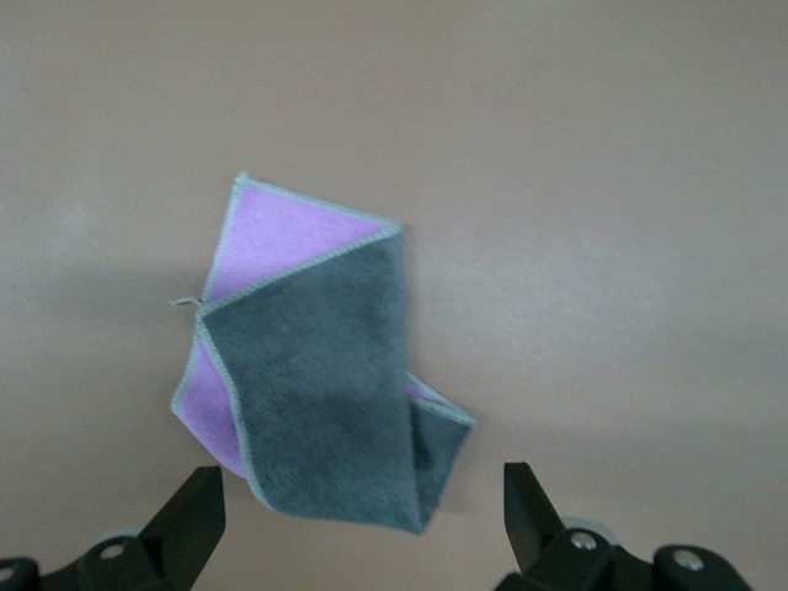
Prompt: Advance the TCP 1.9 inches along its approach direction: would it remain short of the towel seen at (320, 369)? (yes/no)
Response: Yes.

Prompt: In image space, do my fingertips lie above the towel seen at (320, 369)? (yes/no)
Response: No.

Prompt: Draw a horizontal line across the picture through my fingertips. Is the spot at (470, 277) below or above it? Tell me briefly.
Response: In the picture, the spot at (470, 277) is above the fingertips.

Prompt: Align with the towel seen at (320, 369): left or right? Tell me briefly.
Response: To bring the tool in line with the towel seen at (320, 369), nudge it left.

